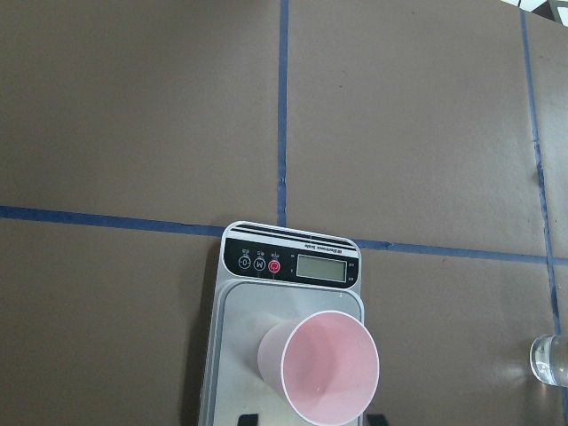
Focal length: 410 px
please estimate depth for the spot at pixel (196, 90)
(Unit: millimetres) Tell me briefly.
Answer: From the viewpoint of this photo, the spot at pixel (196, 90) is 418mm away.
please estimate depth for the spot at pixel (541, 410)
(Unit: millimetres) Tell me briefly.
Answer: From the viewpoint of this photo, the spot at pixel (541, 410) is 505mm away.
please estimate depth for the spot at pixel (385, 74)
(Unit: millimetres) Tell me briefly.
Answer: From the viewpoint of this photo, the spot at pixel (385, 74) is 517mm away.
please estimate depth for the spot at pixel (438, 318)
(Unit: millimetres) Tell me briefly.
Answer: From the viewpoint of this photo, the spot at pixel (438, 318) is 475mm away.
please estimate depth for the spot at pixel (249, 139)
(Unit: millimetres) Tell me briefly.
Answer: From the viewpoint of this photo, the spot at pixel (249, 139) is 430mm away.
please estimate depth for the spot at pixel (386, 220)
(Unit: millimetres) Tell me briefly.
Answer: From the viewpoint of this photo, the spot at pixel (386, 220) is 474mm away.
